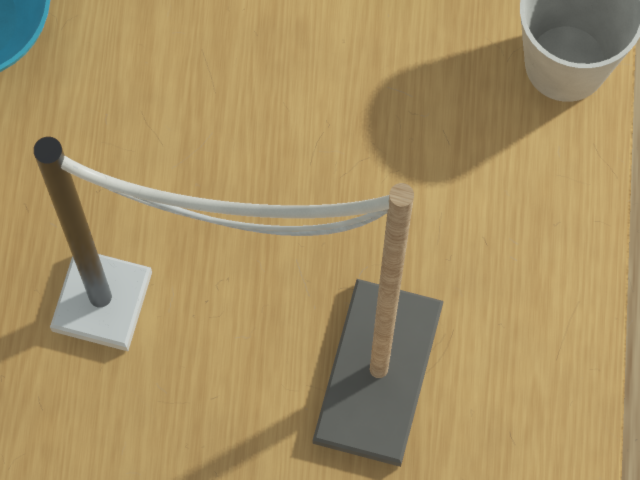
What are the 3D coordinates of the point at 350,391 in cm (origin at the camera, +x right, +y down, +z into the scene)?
(2.0, 10.0, 136.7)

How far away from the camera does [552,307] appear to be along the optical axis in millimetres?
1400

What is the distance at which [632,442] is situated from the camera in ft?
7.353

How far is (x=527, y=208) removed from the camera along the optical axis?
4.660 ft

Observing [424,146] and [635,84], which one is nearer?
[424,146]

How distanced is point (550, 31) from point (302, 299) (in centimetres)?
26.0

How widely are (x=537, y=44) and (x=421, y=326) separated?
201 mm

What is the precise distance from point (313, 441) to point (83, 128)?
273mm

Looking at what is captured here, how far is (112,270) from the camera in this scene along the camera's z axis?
4.562 ft

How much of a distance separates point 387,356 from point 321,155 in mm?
179

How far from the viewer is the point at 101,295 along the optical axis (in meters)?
1.357

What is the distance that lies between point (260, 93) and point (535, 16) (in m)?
0.197

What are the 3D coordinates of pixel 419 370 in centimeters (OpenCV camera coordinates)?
(6.6, 8.6, 137.1)

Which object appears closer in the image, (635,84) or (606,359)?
(606,359)

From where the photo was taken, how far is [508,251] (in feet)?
4.630

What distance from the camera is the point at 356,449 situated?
1356 mm

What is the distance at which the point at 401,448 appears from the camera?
4.447 ft

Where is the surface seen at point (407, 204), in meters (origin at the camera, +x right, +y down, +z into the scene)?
(0.043, -0.017, 1.023)

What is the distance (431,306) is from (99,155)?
25.2 centimetres

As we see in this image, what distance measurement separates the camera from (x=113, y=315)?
1381 mm
